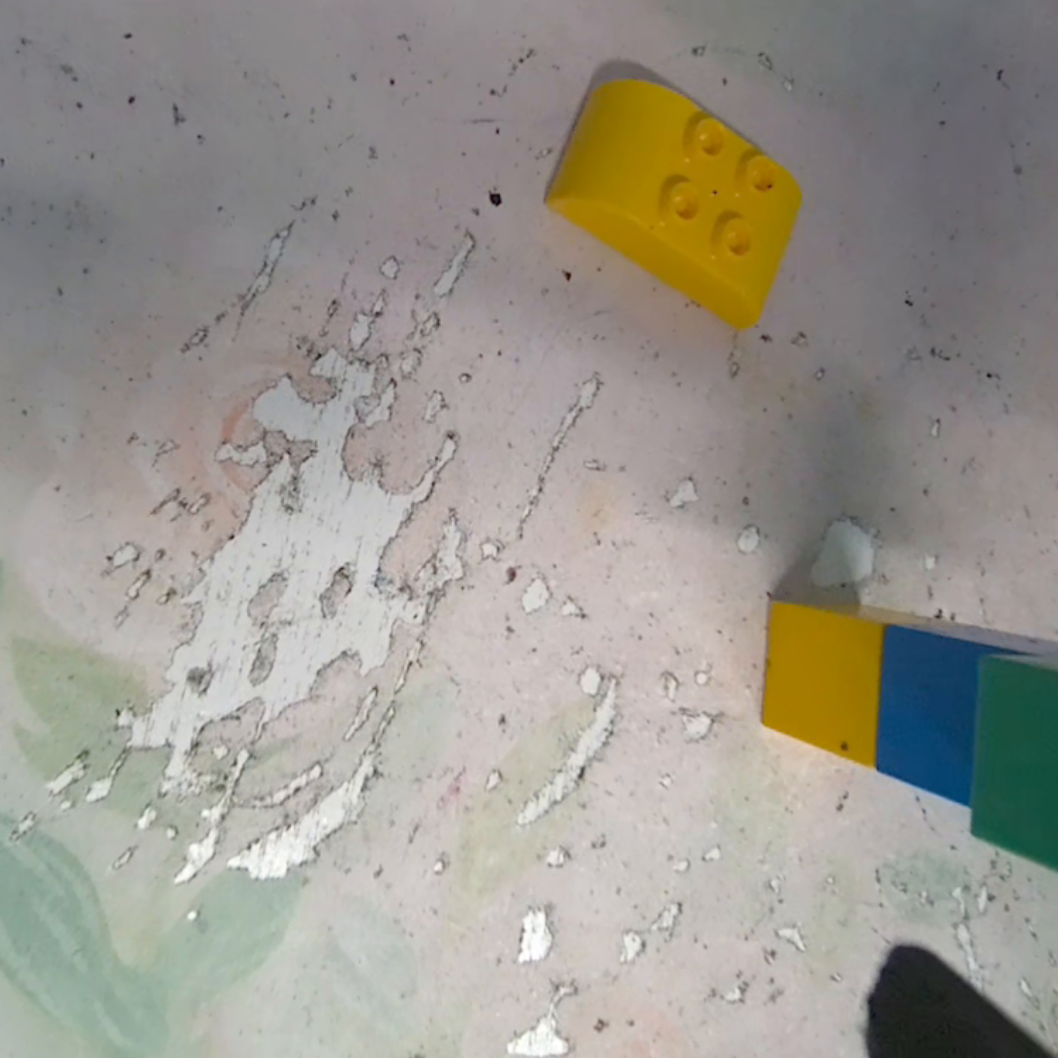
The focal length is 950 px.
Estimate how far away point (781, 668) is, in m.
0.246
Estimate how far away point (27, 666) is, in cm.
19.3
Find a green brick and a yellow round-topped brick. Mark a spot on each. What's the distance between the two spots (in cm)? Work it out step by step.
Green brick: pixel (1030, 694), depth ≈ 17.1 cm
Yellow round-topped brick: pixel (663, 181), depth ≈ 22.1 cm
Offset in the image plane ≈ 11.1 cm
Depth offset = 22.1 - 17.1 = 5.0 cm
Total distance = √(offset in the image plane² + depth offset²) = √(11.1² + 5.0²) = 12.2 cm
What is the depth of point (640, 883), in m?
0.239
